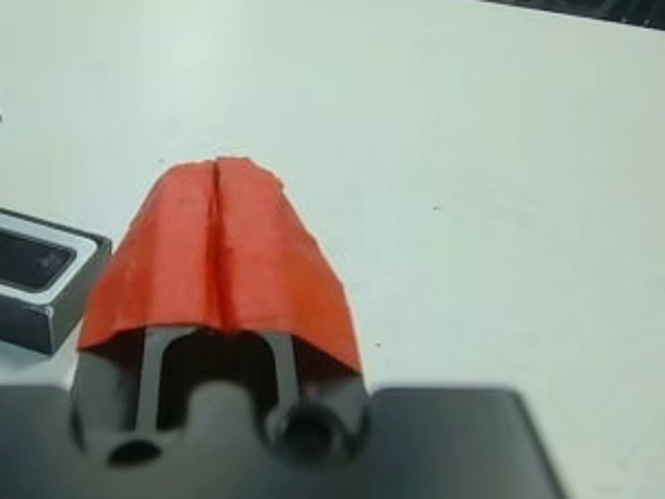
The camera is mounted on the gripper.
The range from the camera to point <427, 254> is thirty-two centimetres.
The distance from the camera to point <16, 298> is twenty-two centimetres.
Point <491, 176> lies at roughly thirty-nine centimetres from the camera.
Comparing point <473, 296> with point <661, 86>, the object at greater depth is point <661, 86>.
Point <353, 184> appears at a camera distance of thirty-six centimetres.
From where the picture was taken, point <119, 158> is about thirty-four centimetres away.
